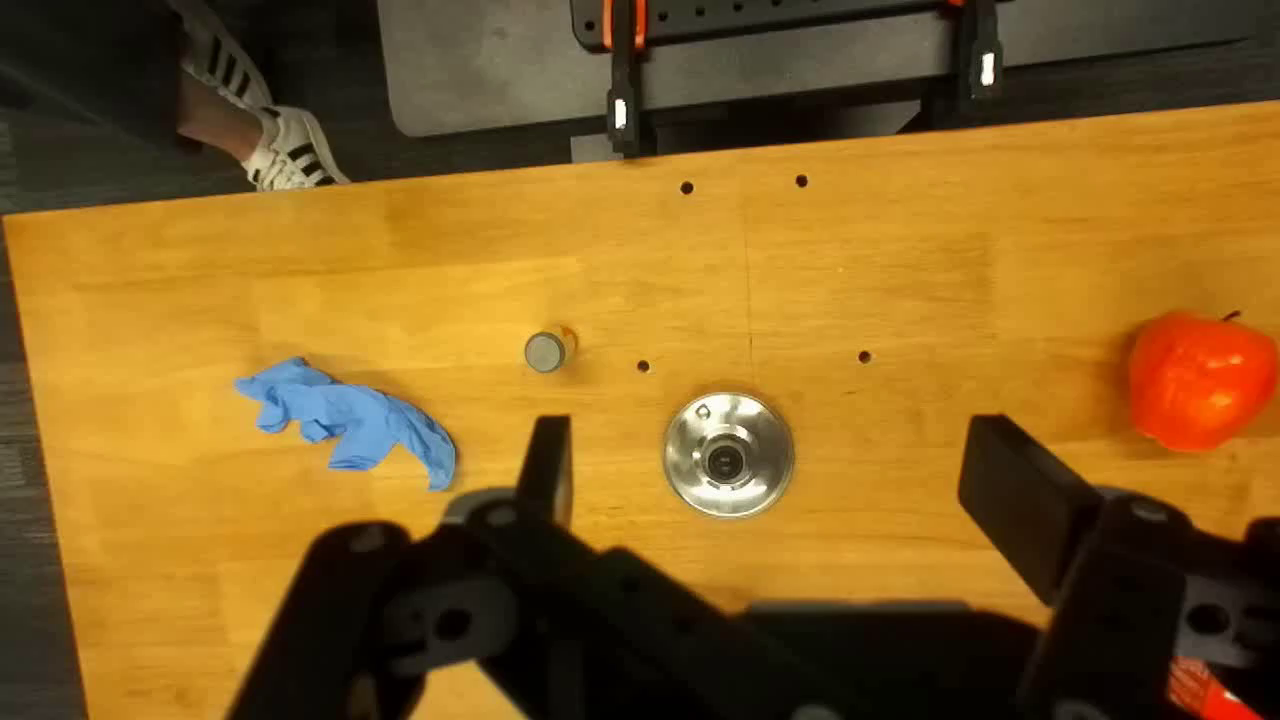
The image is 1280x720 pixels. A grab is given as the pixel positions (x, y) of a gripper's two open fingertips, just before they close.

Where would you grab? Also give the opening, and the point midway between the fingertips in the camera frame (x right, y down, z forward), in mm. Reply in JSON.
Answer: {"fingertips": [[343, 453], [365, 368]], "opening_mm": 72, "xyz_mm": [-227, 37, 579]}

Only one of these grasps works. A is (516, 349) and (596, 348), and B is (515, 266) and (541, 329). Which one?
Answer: A

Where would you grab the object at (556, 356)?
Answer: [[543, 316], [569, 378]]

